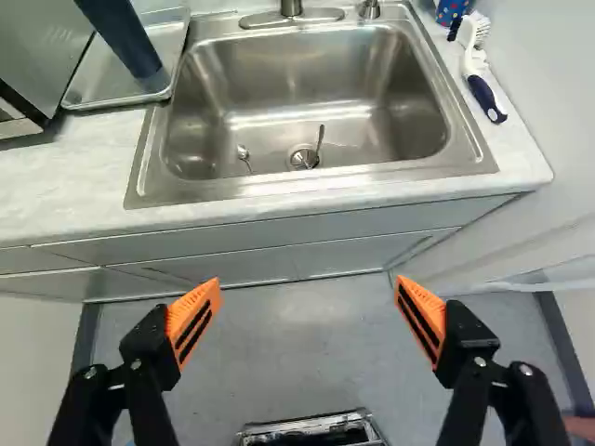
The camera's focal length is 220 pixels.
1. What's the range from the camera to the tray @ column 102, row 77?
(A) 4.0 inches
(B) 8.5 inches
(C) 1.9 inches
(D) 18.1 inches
D
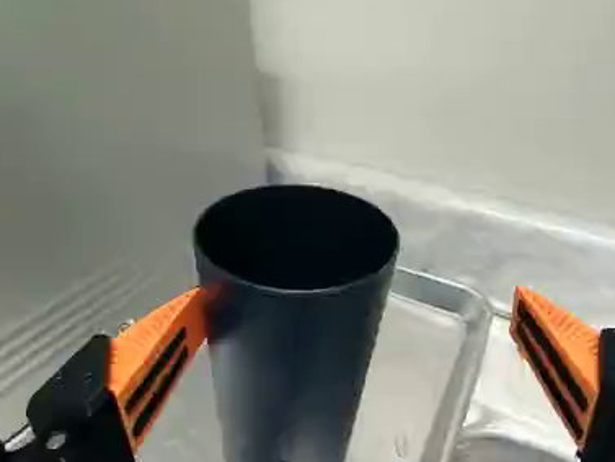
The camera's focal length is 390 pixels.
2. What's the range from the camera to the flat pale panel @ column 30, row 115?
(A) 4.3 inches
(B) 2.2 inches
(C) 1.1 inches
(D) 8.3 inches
D
